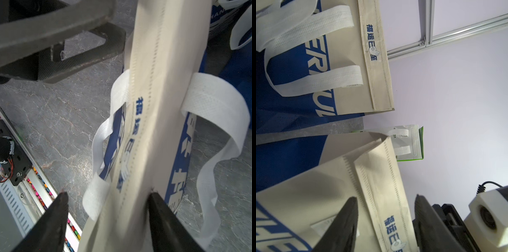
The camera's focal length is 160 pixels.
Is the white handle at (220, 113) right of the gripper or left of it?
right
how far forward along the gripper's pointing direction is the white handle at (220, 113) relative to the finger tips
approximately 19 millimetres
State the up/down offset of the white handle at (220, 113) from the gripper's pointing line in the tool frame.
47 millimetres up
